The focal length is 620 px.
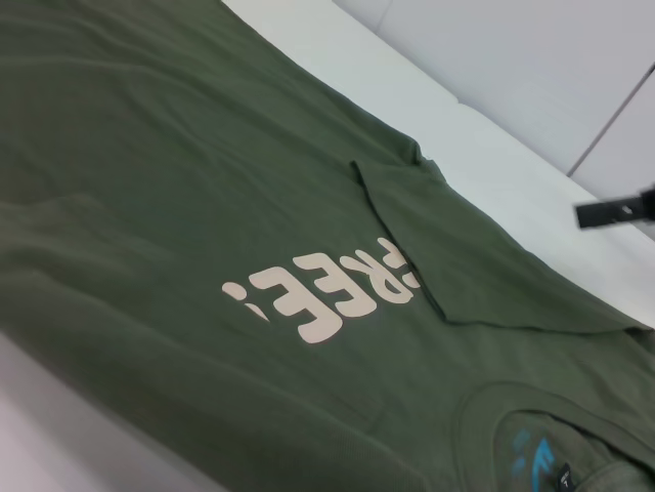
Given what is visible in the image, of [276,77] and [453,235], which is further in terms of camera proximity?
[276,77]

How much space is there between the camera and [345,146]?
0.548 metres

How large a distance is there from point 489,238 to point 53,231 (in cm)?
34.0

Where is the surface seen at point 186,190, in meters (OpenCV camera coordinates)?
(-0.081, -0.036, 0.378)

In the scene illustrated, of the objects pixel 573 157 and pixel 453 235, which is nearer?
pixel 453 235

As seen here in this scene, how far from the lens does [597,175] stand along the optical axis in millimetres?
840

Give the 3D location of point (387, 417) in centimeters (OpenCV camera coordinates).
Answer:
(3.2, 8.1, 30.1)

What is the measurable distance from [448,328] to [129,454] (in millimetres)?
225

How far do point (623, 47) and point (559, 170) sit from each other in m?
0.170

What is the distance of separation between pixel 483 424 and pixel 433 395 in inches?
1.16

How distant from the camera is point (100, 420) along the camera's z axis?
0.754ft

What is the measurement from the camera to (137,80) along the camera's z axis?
0.463m

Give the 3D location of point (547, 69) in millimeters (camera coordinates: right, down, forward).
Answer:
(306, -246, 856)

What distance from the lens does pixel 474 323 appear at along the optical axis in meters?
0.412

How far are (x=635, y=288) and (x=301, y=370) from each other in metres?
0.455

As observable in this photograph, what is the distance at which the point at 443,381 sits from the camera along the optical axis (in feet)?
1.133

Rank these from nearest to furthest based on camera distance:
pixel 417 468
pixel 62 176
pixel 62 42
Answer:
pixel 417 468, pixel 62 176, pixel 62 42

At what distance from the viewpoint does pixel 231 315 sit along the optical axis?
306mm

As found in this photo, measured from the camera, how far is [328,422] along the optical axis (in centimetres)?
27.8

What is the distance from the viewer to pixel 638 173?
2.652 ft

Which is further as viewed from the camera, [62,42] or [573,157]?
[573,157]

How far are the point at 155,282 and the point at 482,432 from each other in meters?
0.182

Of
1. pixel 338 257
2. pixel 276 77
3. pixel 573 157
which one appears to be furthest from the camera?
pixel 573 157
